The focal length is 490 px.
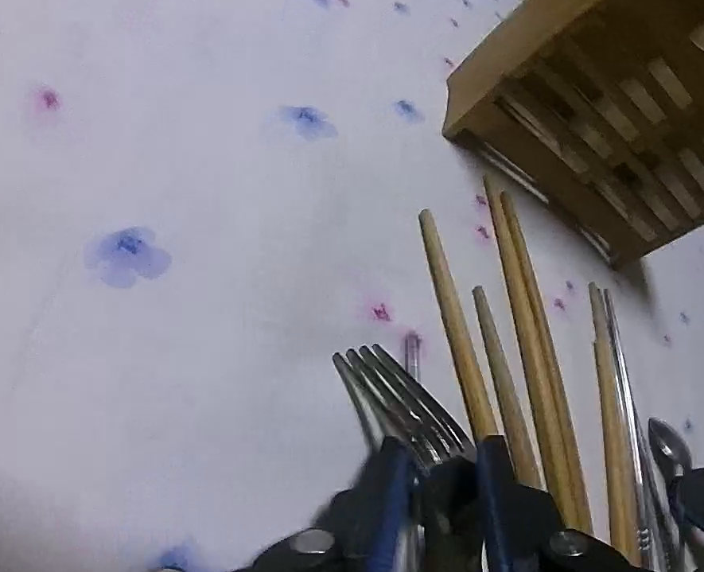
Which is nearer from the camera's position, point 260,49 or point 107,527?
point 107,527

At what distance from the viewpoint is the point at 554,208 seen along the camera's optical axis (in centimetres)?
24.6

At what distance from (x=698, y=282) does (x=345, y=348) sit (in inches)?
15.48

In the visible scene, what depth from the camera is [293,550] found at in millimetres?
76

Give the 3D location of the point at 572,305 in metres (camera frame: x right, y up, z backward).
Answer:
(0.102, -0.008, -0.212)

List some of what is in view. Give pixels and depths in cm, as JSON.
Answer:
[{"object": "fork", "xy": [399, 394], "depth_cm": 13.1}, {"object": "white tablecloth", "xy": [143, 122], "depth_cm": 12.7}, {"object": "wooden holder", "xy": [630, 122], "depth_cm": 19.0}]

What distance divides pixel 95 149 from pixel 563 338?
7.42 inches

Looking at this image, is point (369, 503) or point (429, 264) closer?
point (369, 503)

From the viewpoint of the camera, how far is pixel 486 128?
8.31 inches

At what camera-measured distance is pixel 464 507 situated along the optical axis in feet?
0.37

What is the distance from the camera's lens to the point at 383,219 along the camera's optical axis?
165mm

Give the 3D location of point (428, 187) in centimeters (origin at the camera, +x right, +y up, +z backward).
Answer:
(2.9, 3.9, -18.8)

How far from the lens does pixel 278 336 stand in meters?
0.12

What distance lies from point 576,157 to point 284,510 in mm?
201

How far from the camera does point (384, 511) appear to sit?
8.8cm

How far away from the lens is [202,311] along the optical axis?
11.5cm

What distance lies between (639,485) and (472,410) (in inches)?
4.15

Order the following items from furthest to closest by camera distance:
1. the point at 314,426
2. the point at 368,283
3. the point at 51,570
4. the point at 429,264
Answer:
the point at 429,264
the point at 368,283
the point at 314,426
the point at 51,570
